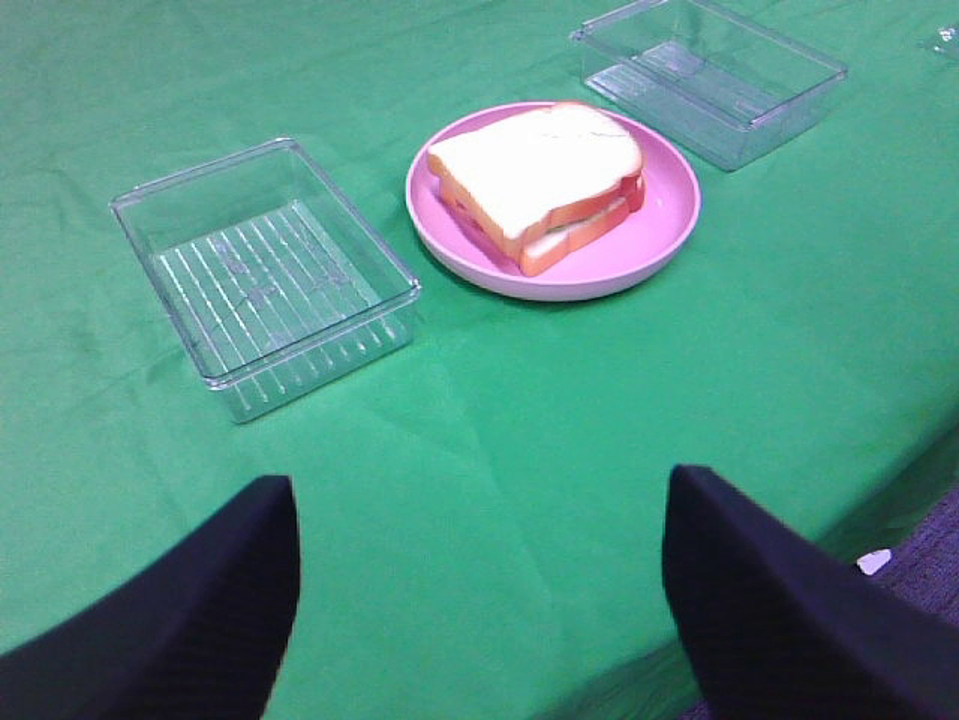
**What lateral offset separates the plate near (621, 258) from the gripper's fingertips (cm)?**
10.8 centimeters to the right

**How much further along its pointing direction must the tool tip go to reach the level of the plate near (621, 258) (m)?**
0.401 meters

